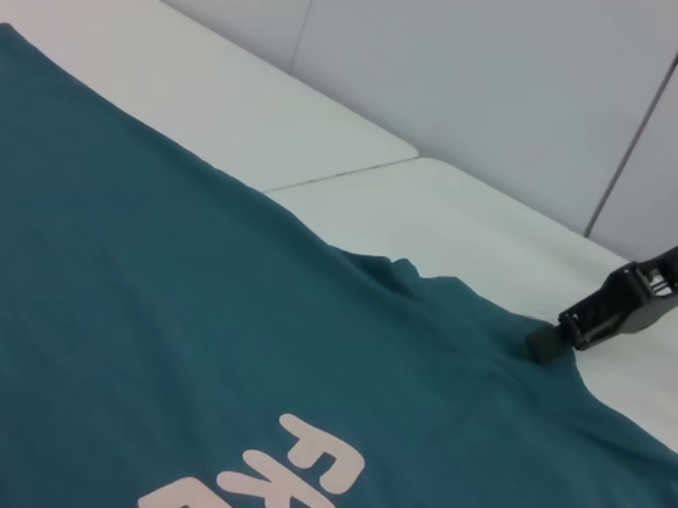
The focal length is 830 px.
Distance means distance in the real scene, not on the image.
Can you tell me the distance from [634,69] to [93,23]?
526 mm

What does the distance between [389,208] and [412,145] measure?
0.213 meters

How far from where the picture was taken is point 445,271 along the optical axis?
2.030ft

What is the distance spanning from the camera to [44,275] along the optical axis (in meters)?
0.433

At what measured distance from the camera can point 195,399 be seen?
1.276 feet

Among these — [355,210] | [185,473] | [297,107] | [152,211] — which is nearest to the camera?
[185,473]

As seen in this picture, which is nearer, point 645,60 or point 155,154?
point 155,154

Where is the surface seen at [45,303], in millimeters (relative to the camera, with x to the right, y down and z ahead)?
(-144, 24, 414)

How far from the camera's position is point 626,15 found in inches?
29.59

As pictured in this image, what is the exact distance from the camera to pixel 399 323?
515 mm

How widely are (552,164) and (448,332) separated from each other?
0.351 meters

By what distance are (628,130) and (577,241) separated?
0.111 m

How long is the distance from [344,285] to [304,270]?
0.027m

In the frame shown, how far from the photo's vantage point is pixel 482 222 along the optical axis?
0.739 m

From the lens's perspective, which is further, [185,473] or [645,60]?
[645,60]

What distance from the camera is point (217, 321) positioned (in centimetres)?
45.1

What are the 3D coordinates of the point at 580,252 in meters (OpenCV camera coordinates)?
(0.218, -0.001, 0.757)

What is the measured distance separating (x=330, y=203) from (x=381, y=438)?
280 millimetres

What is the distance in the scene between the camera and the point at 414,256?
24.47 inches

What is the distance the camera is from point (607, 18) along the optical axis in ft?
2.495

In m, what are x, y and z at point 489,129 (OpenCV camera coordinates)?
(0.151, -0.125, 0.840)

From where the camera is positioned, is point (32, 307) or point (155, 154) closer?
point (32, 307)

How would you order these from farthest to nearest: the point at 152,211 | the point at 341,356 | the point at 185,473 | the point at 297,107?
the point at 297,107 > the point at 152,211 > the point at 341,356 > the point at 185,473
